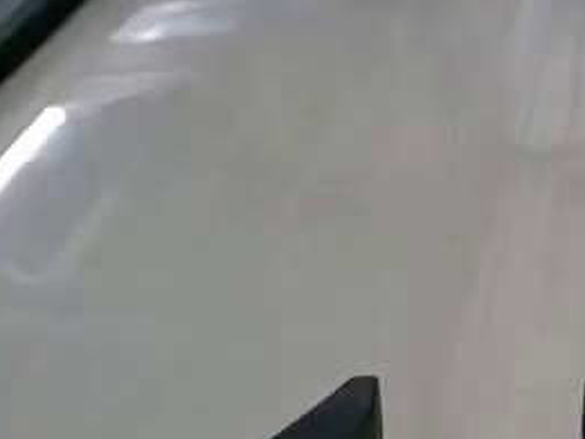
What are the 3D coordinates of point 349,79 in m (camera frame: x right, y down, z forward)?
(0.029, -0.067, 0.360)

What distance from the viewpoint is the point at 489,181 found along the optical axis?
10.85 inches

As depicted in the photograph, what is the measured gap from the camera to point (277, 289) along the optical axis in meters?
0.27

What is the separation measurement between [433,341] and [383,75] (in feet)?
0.54

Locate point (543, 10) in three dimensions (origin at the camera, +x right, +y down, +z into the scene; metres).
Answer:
(0.124, -0.104, 0.355)

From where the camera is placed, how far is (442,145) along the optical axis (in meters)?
0.30

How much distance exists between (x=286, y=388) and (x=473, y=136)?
13.5 centimetres

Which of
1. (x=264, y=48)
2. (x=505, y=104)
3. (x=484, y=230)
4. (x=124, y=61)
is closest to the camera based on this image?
(x=484, y=230)

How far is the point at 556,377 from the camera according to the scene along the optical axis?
0.20 meters

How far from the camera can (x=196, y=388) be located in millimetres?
246

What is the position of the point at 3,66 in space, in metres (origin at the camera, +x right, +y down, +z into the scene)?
(-0.169, -0.089, 0.478)

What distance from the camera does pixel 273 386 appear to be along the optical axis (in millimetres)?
236

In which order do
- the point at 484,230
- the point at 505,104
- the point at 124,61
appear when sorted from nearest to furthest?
the point at 484,230 < the point at 505,104 < the point at 124,61

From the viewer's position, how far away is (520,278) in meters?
0.24

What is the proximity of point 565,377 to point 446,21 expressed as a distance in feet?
0.74

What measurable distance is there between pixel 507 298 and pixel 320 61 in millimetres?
190

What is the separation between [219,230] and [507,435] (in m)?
0.15

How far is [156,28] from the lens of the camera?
18.56 inches

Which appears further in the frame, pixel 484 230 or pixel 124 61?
pixel 124 61

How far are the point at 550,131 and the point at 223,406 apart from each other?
0.17 m

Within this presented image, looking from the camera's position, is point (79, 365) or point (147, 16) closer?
point (79, 365)

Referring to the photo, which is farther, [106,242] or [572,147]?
[106,242]

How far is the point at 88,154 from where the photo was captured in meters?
0.38
